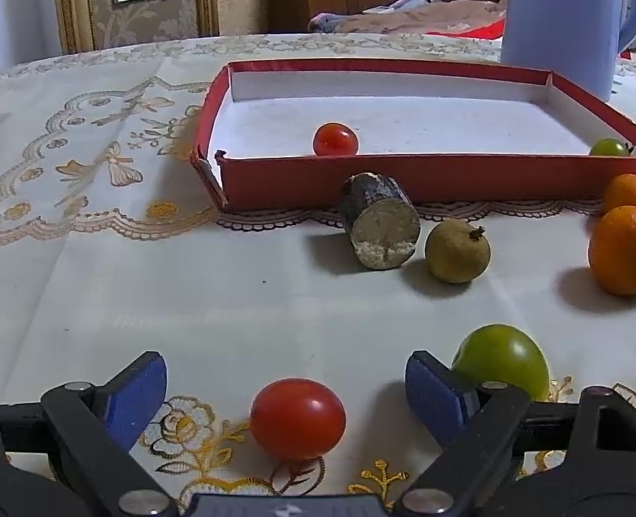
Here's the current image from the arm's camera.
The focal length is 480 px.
[INFO] greater camera distance (the point at 448,490, the tablecloth at 32,279): tablecloth at 32,279
[INFO] the green tomato at 501,362 distance to camera (cm): 14.1
[INFO] the red cherry tomato at 298,420 depth value (cm): 13.1
[INFO] the point at 516,340 depth (from camera) (cm): 14.5
